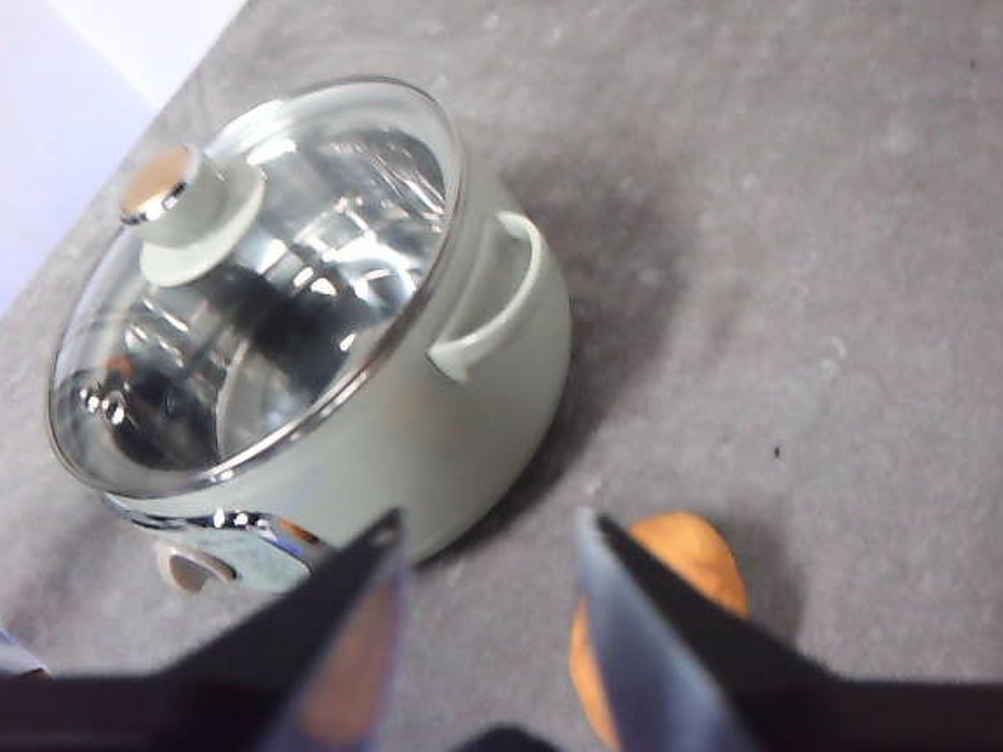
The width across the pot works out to 8.7 in.
